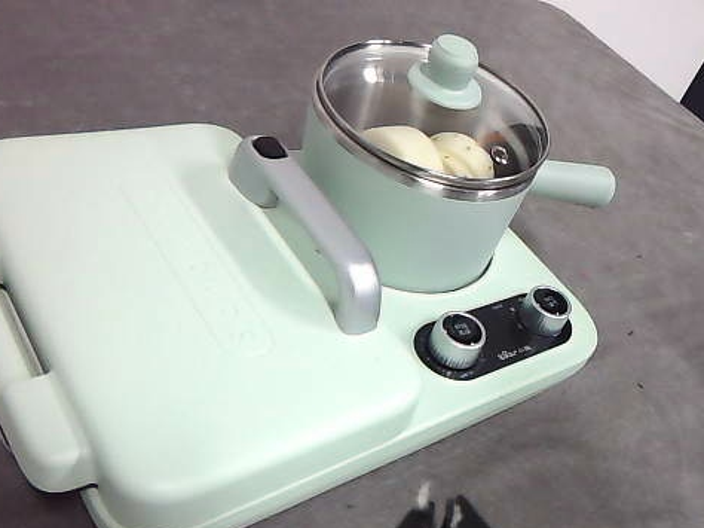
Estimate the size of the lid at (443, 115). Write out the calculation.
Physical span ≈ 15.3 cm
Opposite edges: (336, 53), (535, 169)
Span in the image = sqrt((535 - 336)^2 + (169 - 53)^2) = 230 px
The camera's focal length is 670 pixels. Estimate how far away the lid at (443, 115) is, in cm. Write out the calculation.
Depth = focal length * physical span / span in the image = 670 * 15.3 / 230 = 44.6 cm
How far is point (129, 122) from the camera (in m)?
0.56
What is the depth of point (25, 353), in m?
0.32
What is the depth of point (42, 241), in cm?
34.2
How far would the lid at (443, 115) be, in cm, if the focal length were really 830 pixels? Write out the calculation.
Depth = focal length * physical span / span in the image = 830 * 15.3 / 230 = 55.2 cm
